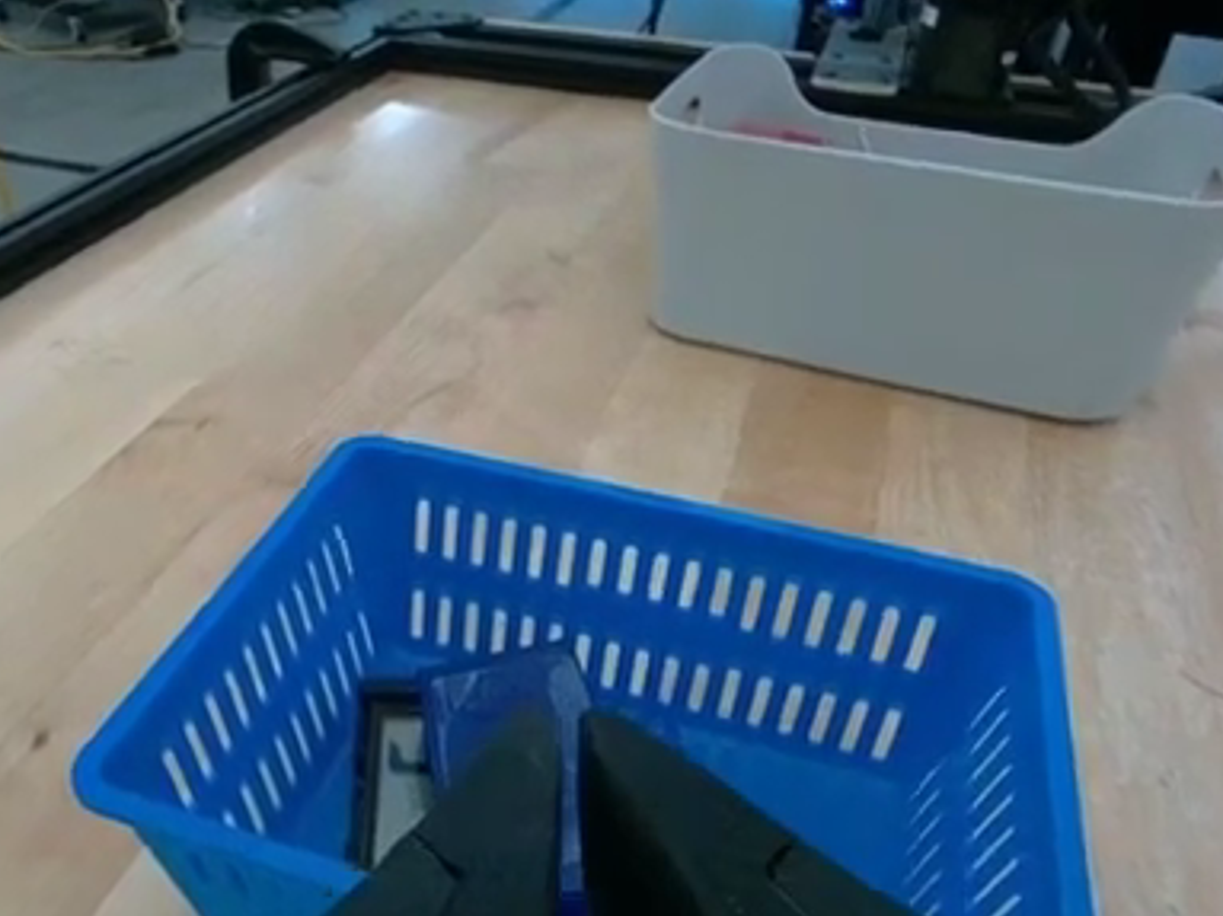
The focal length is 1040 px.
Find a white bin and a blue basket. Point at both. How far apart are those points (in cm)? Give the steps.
White bin: at (965, 266), depth: about 34.3 cm
Blue basket: at (838, 662), depth: about 23.3 cm
Gap across the image: about 14.7 cm
Depth gap = 34.3 - 23.3 = 11.0 cm
Total distance = sqrt(gap across the image^2 + depth gap^2) = sqrt(14.7^2 + 11.0^2) = 18.4 cm
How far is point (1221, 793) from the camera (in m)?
0.25
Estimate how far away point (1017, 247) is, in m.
0.33
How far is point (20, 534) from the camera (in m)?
0.32
